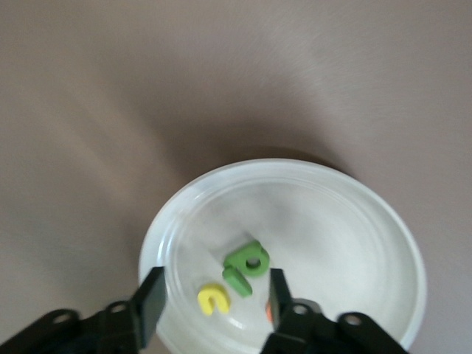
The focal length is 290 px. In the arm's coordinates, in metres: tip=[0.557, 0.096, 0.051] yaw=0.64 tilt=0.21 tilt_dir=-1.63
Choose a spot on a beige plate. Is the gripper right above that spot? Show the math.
Beige plate: at (295, 244)
Where the gripper would land: (232, 237)
Gap right in the image ≈ 0.047 m
Gap up in the image ≈ -0.004 m
Image right, in the arm's axes = (cos(yaw), sin(yaw)) = (cos(0.64), sin(0.64)) = (0.802, 0.597)
Image up, in the arm's axes = (-sin(yaw), cos(yaw)) = (-0.597, 0.802)
Move = gap right × image right + gap up × image up = 0.047 × (0.802, 0.597) + (-0.004) × (-0.597, 0.802) = (0.040, 0.025) m
Goal = tip + move = (0.557, 0.096) + (0.040, 0.025) = (0.597, 0.121) m
Length of the move = √(0.040² + 0.025²) = 0.047 m
Lined up (within 0.02 m)? 0.047 ≥ 0.02, so no
